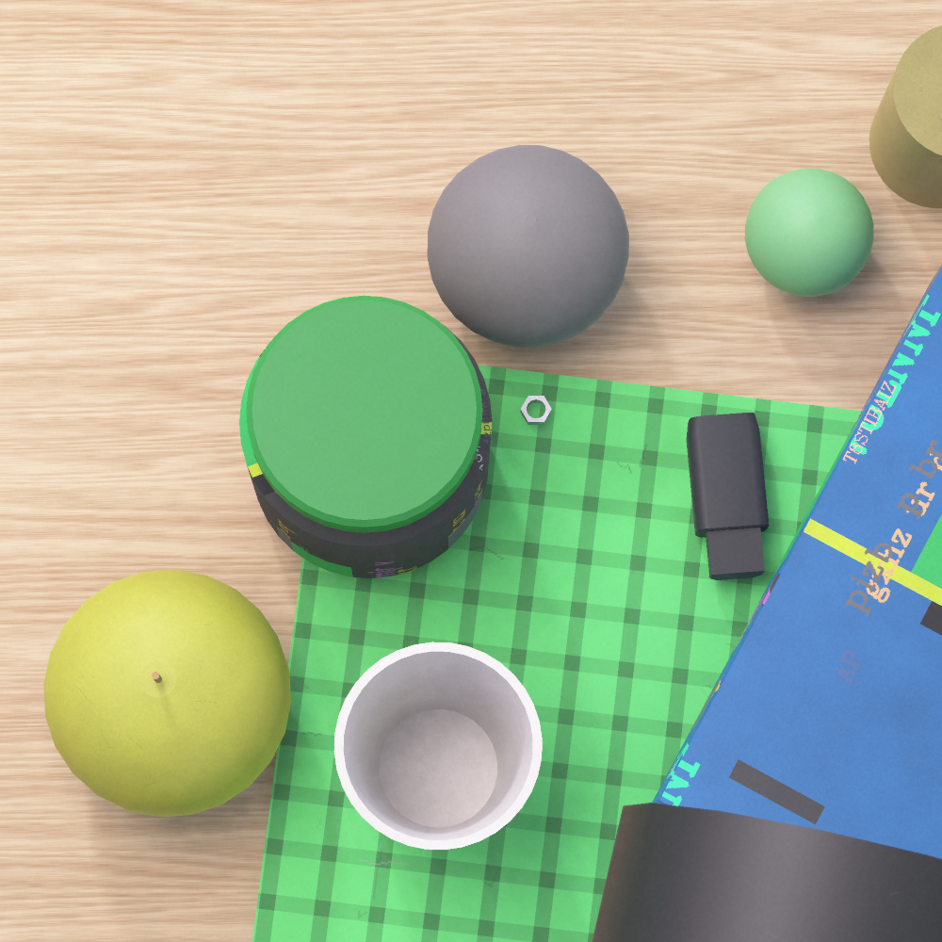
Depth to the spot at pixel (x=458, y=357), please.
Looks like 104.4 cm.
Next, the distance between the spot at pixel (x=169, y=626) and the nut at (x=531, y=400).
Approximately 16.6 cm.
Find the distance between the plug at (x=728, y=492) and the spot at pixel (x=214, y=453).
I get 18.3 cm.
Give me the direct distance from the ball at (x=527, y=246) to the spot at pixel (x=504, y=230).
roughly 1.0 cm
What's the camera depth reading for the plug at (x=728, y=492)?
Maybe 111.7 cm.
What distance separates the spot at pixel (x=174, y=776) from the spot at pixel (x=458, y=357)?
16.7 cm
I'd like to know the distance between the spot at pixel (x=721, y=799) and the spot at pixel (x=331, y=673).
They're about 15.2 cm apart.
